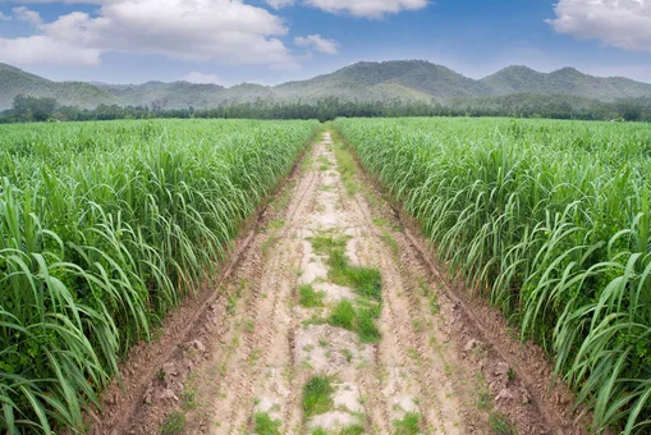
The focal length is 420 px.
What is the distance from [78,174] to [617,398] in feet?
16.1

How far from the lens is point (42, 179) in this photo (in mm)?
3760

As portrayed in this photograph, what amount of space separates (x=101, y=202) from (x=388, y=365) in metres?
3.14

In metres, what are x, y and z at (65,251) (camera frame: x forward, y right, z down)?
(3.10, -1.87, 0.24)

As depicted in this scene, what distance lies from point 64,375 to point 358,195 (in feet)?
27.7

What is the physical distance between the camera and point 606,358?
2.59m

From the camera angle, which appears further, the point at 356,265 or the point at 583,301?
the point at 356,265

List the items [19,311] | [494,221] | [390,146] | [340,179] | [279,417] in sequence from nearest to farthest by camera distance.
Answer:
[19,311] < [279,417] < [494,221] < [390,146] < [340,179]

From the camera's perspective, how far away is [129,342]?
3780 mm

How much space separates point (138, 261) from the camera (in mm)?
3867

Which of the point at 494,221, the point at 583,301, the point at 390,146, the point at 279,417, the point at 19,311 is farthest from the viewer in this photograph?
the point at 390,146

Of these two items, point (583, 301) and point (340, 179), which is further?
point (340, 179)

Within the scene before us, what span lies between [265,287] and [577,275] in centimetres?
388

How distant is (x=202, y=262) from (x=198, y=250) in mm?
253

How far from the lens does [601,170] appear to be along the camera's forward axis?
4.76m

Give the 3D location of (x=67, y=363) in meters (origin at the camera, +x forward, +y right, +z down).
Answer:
(2.66, -1.59, 0.90)

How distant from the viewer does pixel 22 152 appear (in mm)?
9603

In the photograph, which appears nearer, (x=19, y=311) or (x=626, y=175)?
(x=19, y=311)

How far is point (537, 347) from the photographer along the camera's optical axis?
3.79 metres

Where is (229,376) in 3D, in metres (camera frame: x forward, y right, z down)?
(4.01, -0.90, 1.50)

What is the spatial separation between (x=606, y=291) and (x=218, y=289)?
4170 millimetres

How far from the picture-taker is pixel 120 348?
370 cm

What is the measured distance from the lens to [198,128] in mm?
15616
